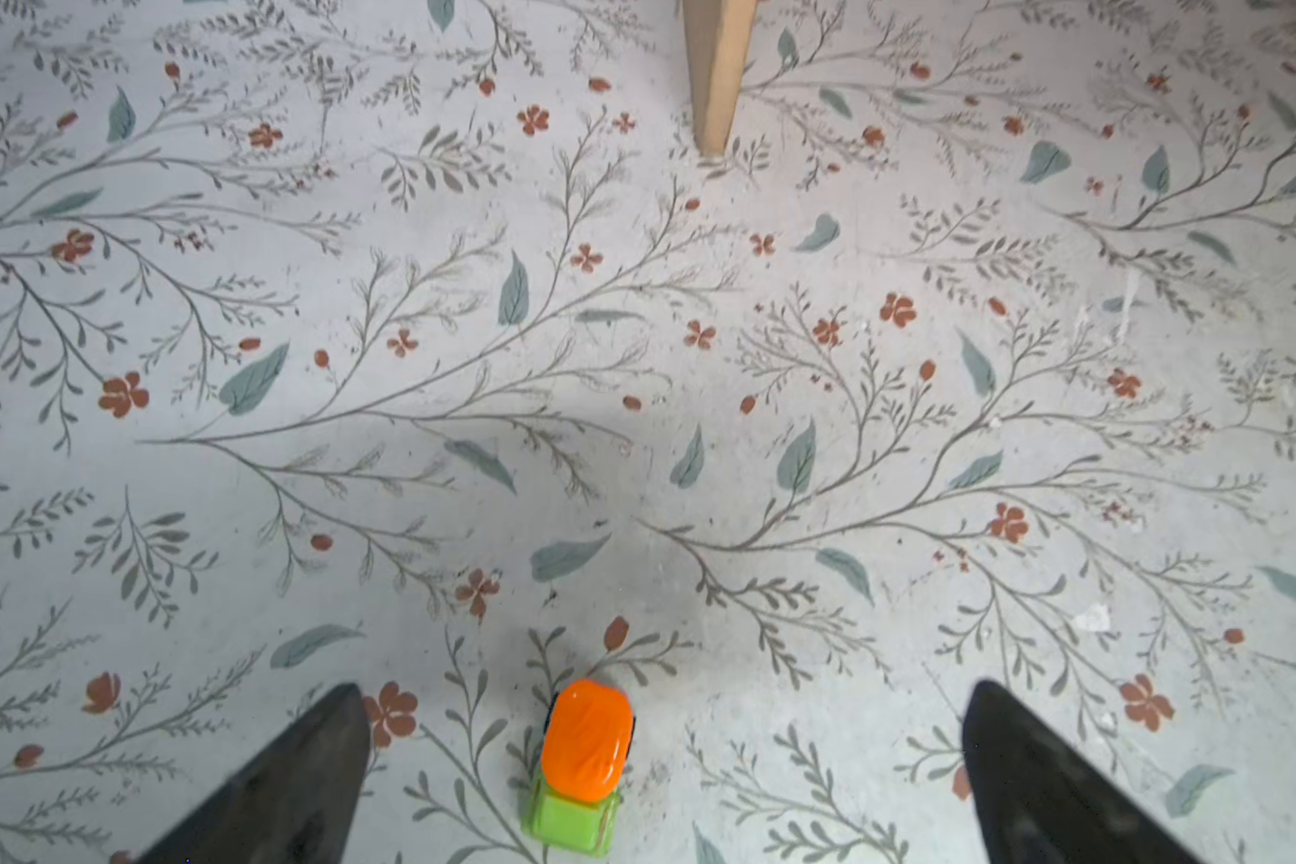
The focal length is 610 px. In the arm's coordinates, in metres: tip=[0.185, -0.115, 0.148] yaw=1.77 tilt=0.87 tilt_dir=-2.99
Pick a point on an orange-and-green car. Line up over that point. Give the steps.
Orange-and-green car: pixel (583, 762)
Spot straight below the gripper: (636, 678)
Offset right in the picture: about -0.016 m
Offset up in the picture: about -0.020 m
Picture right, in the arm's axes = (cos(yaw), sin(yaw)) = (cos(1.77), sin(1.77)) = (-0.198, 0.980)
Picture up, in the arm's axes = (-sin(yaw), cos(yaw)) = (-0.980, -0.198)
Move = offset right * picture right + offset up * picture up = -0.016 * (-0.198, 0.980) + (-0.020) * (-0.980, -0.198) = (0.023, -0.012) m
Target = tip + move = (0.185, -0.115) + (0.023, -0.012) = (0.208, -0.127) m
Distance to move = sqrt(0.023^2 + (-0.012)^2) = 0.026 m
Lined up to begin with (within 0.02 m)? 0.026 >= 0.02, so no
